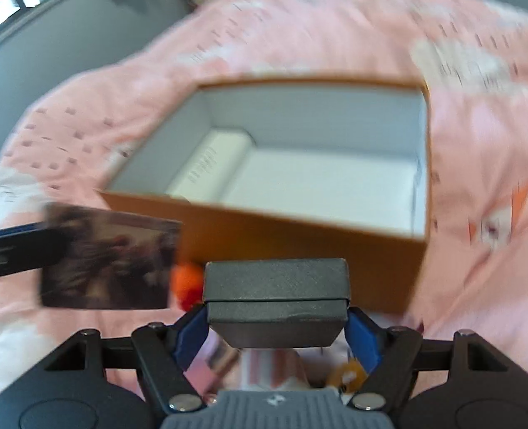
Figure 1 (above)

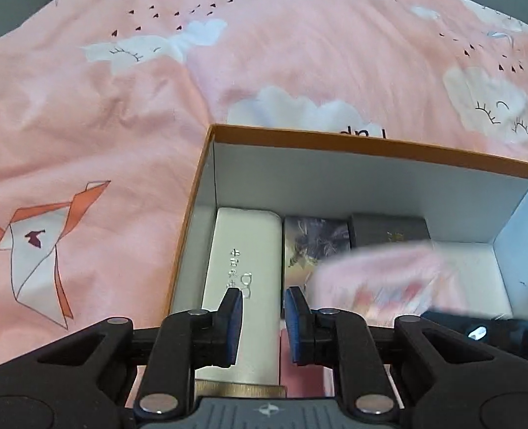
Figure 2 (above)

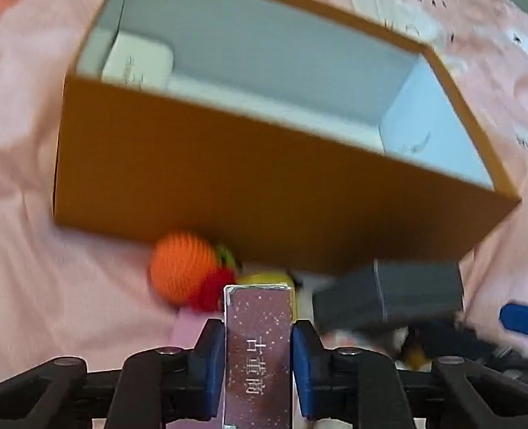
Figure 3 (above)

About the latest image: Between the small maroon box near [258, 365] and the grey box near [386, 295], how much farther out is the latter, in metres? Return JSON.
{"value_m": 0.117}

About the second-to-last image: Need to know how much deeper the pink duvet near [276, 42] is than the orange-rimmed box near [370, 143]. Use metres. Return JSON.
{"value_m": 0.134}

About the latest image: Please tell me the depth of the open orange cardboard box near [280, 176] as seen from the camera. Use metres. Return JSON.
{"value_m": 0.260}

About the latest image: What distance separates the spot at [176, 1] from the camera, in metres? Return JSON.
{"value_m": 0.383}

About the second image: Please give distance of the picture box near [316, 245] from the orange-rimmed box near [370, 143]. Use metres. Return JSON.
{"value_m": 0.097}

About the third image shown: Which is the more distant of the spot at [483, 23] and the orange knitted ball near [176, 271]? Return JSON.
{"value": "spot at [483, 23]"}

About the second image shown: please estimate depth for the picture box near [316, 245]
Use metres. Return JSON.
{"value_m": 0.307}

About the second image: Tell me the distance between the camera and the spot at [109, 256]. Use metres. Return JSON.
{"value_m": 0.267}

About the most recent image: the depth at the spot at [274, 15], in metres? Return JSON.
{"value_m": 0.402}

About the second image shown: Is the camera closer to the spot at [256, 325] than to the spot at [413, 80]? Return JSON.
{"value": true}

